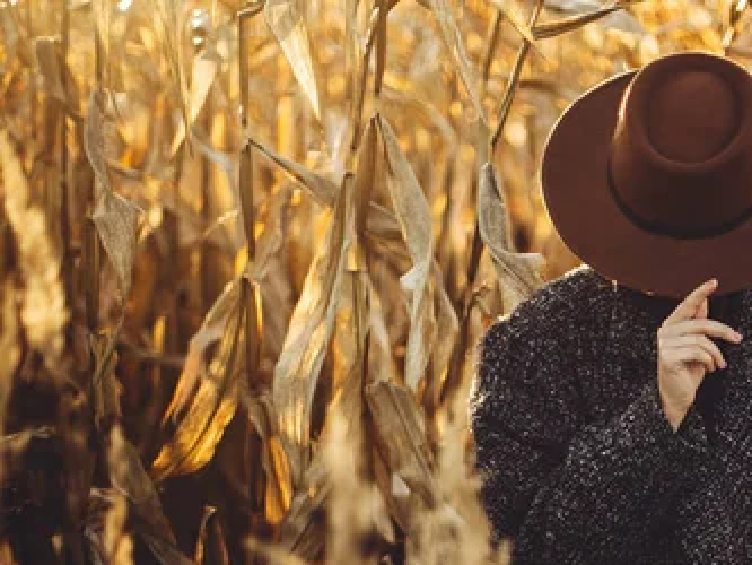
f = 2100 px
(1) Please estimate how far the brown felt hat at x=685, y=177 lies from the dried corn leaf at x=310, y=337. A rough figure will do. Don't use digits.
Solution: Fifty-seven centimetres.
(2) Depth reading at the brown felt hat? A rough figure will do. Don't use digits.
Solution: Two hundred thirty-eight centimetres.
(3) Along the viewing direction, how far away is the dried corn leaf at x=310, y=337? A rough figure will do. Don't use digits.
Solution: Two hundred sixty-six centimetres.
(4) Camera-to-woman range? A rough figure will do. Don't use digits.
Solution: Two hundred forty-six centimetres.
